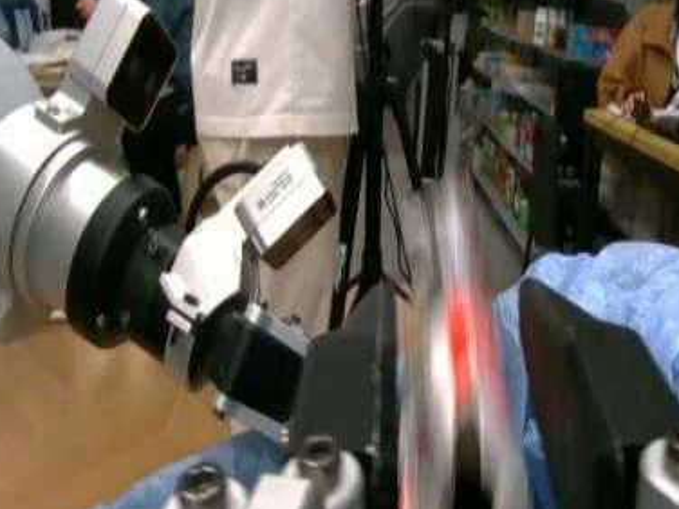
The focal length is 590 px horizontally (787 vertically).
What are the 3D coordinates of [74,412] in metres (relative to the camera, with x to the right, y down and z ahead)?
(-0.872, 0.397, 2.006)

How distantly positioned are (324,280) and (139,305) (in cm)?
70.2

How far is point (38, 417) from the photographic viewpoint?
1.986 m

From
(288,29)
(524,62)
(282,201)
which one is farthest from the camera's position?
(524,62)

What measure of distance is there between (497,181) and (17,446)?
270.1cm

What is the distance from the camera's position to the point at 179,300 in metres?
0.292

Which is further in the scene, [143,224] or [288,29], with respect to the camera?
[288,29]

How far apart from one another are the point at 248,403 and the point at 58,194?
4.65 inches

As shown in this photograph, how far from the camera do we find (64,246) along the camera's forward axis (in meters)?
0.296

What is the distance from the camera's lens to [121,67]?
11.76 inches

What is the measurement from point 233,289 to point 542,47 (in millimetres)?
3028

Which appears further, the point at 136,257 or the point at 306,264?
the point at 306,264

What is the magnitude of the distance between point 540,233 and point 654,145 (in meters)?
0.763

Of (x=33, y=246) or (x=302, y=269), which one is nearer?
(x=33, y=246)

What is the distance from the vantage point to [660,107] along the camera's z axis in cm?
193.7

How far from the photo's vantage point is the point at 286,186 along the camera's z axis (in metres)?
0.293

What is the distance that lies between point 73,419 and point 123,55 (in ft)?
6.268

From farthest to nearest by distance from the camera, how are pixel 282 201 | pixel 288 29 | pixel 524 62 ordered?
pixel 524 62
pixel 288 29
pixel 282 201

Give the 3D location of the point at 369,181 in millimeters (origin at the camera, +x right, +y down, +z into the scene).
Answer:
(62, -108, 1185)

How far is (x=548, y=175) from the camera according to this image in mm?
2133

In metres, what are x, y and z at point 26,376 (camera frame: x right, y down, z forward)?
(-1.124, 0.335, 2.206)

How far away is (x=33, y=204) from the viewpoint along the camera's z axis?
29.6cm

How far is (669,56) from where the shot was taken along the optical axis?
1.934 metres
